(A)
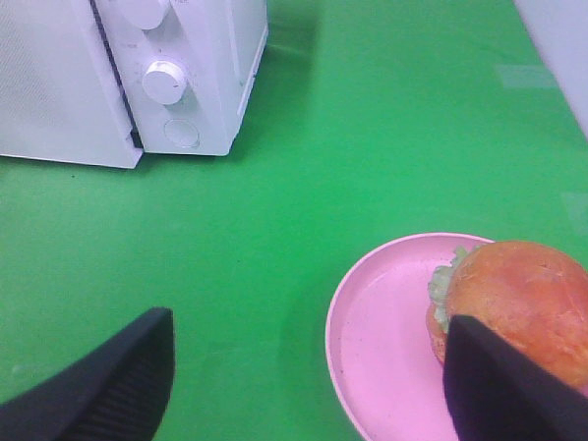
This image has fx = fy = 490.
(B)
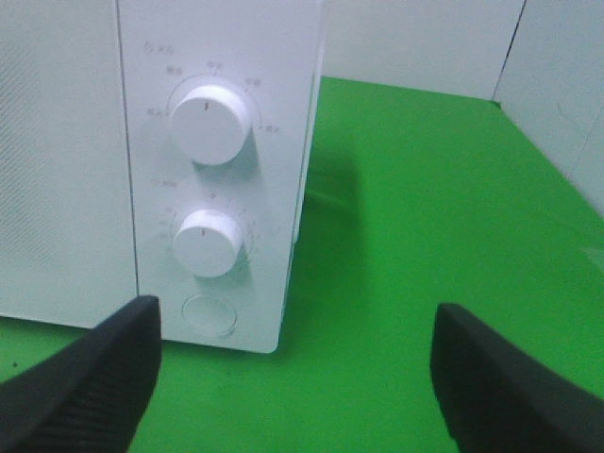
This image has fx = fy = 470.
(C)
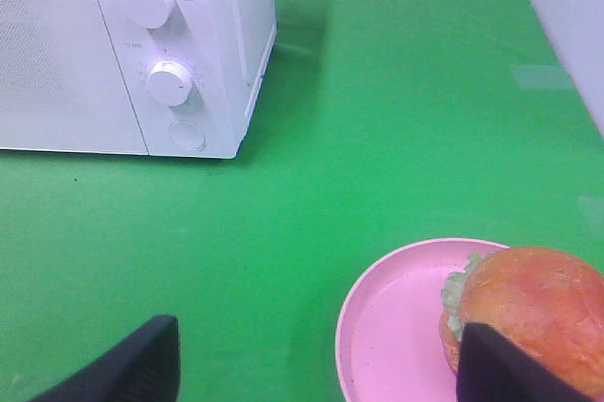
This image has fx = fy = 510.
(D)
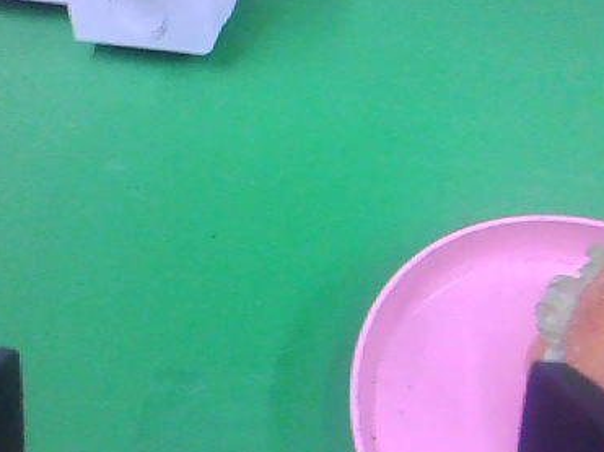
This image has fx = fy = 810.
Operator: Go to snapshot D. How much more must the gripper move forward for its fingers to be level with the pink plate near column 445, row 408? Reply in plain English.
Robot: Estimated 20.9 centimeters.
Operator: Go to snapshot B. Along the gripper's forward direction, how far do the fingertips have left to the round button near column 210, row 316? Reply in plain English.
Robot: It's 16.2 centimeters.
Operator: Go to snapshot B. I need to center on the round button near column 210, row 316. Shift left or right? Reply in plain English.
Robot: Left, as far as I can tell.
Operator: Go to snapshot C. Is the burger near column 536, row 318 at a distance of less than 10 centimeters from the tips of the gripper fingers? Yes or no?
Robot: No
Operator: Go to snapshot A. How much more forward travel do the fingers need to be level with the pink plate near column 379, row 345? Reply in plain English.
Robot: Looks like 21.7 centimeters.
